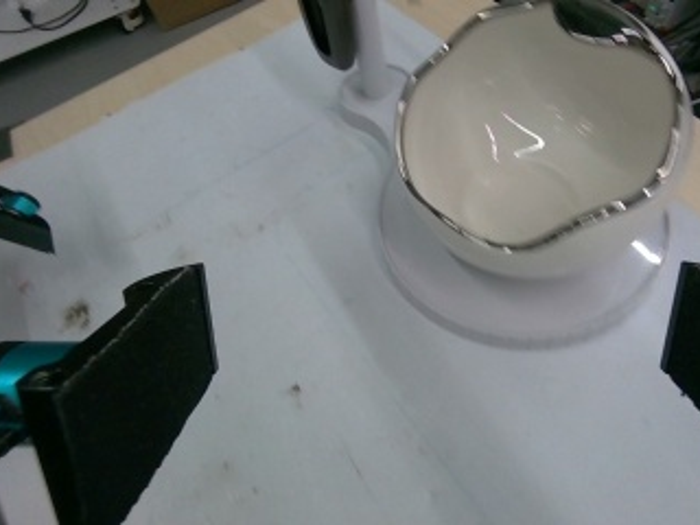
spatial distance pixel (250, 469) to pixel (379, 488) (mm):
66
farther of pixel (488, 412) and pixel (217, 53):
pixel (217, 53)
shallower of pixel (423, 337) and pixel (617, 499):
pixel (617, 499)
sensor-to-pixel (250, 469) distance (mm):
241
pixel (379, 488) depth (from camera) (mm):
224
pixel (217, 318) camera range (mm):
293
